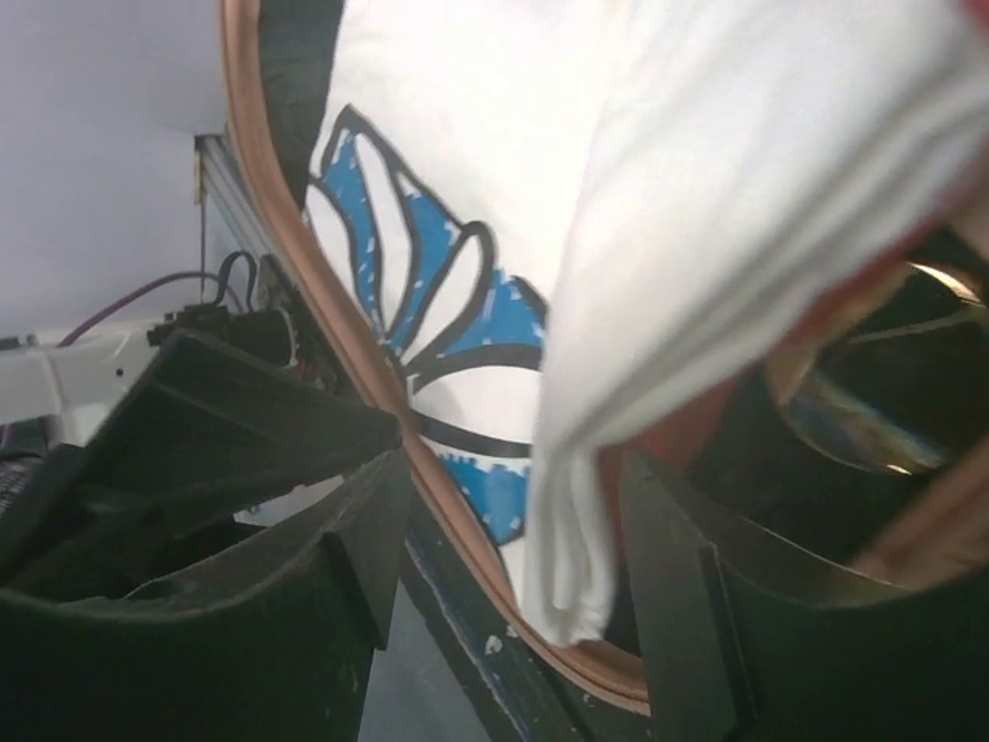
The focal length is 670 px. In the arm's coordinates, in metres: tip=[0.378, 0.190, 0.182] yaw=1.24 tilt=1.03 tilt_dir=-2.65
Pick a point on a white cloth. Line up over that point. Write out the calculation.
White cloth: pixel (751, 116)
Going straight down, the gripper lands at: (584, 442)
Offset right in the picture ≈ 0.034 m
Offset up in the picture ≈ 0.072 m
Picture right, in the arm's axes = (cos(yaw), sin(yaw)) = (cos(1.24), sin(1.24)) = (0.325, 0.946)
Picture up, in the arm's axes = (-sin(yaw), cos(yaw)) = (-0.946, 0.325)
Move = offset right × picture right + offset up × picture up = 0.034 × (0.325, 0.946) + 0.072 × (-0.946, 0.325) = (-0.057, 0.056) m
Goal = tip + move = (0.378, 0.190) + (-0.057, 0.056) = (0.321, 0.246) m
Distance to move = √((-0.057)² + 0.056²) = 0.080 m
Lined up to begin with (within 0.02 m)? 0.080 ≥ 0.02, so no
